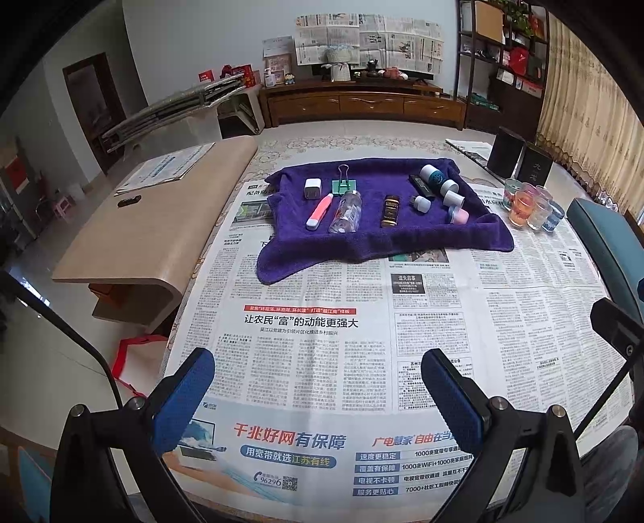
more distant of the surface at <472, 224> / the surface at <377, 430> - The surface at <472, 224>.
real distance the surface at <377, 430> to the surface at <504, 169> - 60.3cm.
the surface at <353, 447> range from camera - 19.0cm.
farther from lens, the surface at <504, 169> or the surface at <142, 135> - The surface at <142, 135>.
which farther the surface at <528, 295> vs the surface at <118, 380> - The surface at <118, 380>.
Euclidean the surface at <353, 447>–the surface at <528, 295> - 30.8cm.
